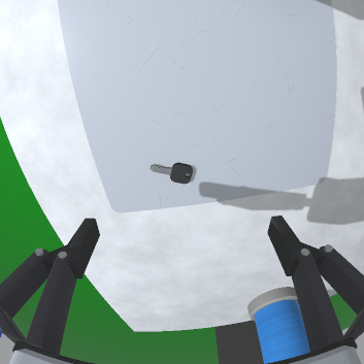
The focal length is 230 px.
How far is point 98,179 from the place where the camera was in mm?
202

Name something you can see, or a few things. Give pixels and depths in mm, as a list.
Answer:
- key (175, 172): 194 mm

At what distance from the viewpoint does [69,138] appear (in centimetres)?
18.0

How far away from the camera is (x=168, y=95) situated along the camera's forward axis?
0.163 metres

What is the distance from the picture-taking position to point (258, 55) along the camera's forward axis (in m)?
0.146

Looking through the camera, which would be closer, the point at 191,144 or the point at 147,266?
the point at 191,144

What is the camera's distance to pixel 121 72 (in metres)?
0.152

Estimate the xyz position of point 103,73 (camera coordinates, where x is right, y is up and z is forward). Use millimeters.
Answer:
(-60, 82, 152)

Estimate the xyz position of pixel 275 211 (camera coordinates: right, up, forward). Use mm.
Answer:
(99, -33, 226)

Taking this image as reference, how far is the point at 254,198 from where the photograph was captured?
0.216 metres

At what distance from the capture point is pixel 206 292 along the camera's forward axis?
0.995 feet

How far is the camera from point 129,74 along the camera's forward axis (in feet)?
0.504

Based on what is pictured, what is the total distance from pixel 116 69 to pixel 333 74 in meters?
0.183

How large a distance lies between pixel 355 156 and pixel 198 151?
0.565 ft

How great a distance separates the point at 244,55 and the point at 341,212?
0.728 feet

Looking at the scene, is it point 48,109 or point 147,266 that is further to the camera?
point 147,266

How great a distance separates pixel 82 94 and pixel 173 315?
0.355m
